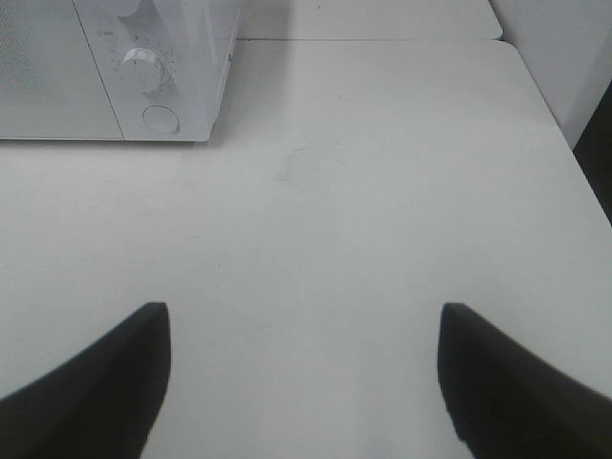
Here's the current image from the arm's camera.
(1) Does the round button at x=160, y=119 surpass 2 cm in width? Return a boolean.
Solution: true
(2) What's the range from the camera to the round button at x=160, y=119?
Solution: 49.7 cm
